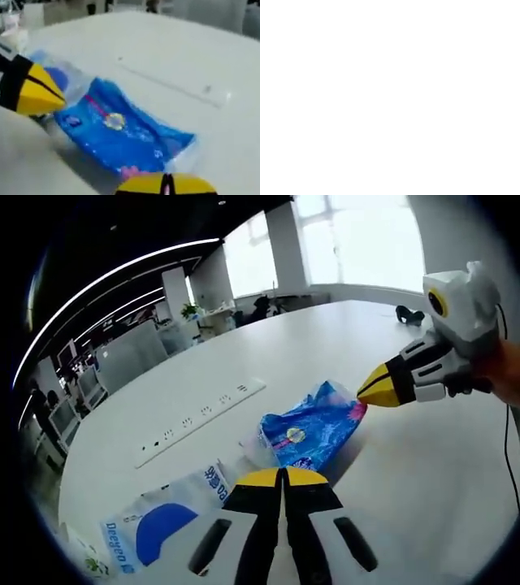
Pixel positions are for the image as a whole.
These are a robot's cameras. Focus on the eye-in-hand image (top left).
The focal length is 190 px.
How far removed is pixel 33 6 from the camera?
1.653 m

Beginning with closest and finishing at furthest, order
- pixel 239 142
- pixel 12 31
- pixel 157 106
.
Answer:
pixel 239 142 → pixel 157 106 → pixel 12 31

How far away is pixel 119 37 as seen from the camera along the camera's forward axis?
21.58 inches

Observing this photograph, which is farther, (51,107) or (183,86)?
(183,86)

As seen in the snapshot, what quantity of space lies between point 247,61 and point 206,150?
35.7cm

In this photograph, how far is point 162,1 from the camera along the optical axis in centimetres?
246.2

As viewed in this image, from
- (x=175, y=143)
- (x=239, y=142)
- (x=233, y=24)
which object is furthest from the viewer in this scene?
(x=233, y=24)

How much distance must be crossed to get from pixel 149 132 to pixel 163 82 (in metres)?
0.166

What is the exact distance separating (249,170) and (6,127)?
31.8 centimetres

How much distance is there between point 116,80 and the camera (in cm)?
32.6

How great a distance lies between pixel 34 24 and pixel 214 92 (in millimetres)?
2053

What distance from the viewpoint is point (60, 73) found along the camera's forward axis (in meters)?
0.316

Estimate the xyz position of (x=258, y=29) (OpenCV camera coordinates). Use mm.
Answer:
(1106, -608, 1263)

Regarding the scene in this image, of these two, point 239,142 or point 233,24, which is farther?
point 233,24

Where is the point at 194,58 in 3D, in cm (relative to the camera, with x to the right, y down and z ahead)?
(15.4, -9.5, 41.9)

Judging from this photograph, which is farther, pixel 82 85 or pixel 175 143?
pixel 82 85

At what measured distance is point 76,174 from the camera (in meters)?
0.174

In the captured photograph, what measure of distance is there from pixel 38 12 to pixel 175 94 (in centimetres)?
202.3

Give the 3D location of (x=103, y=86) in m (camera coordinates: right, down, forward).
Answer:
(-0.027, -0.012, 0.191)

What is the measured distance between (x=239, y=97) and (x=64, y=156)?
0.936 feet

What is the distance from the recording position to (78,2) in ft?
14.966

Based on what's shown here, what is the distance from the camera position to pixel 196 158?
0.605 feet

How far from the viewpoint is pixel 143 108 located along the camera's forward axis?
260 millimetres
